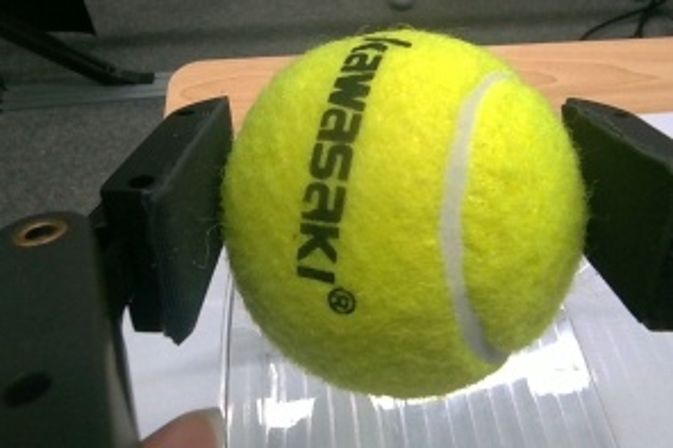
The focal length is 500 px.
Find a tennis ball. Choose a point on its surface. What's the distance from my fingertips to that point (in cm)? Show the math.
Where the fingertips would meet: pixel (385, 154), depth: about 10.8 cm
Tennis ball: pixel (405, 192), depth: about 7.6 cm
Ahead = object depth - fingertip depth = 7.6 - 10.8 = -3.2 cm
Right of the fingertips: about 0.2 cm
Down from the fingertips: about 0.7 cm
Distance = sqrt(ahead^2 + right^2 + down^2) = sqrt((-3.2)^2 + 0.2^2 + 0.7^2) = 3.3 cm
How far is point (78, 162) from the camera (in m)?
1.080
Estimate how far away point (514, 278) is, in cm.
8.0
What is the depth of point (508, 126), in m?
0.082
